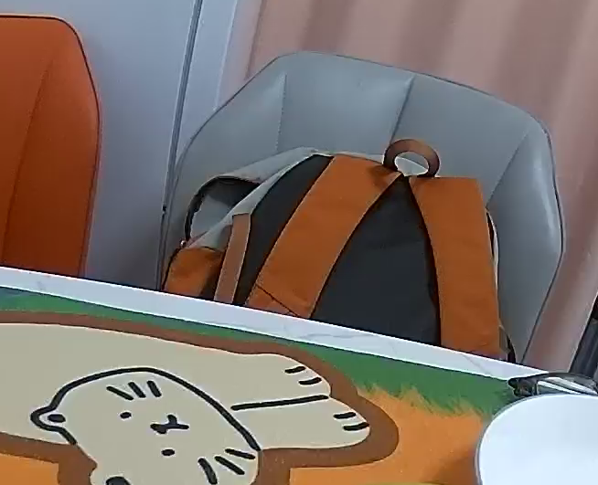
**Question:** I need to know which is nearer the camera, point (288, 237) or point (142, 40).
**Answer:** point (288, 237)

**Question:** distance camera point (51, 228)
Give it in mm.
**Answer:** 942

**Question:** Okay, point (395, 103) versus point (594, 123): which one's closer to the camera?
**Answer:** point (395, 103)

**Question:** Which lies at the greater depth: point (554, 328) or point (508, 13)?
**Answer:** point (554, 328)

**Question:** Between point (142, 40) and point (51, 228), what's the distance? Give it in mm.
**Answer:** 311

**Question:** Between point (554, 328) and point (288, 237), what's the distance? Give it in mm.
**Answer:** 1111

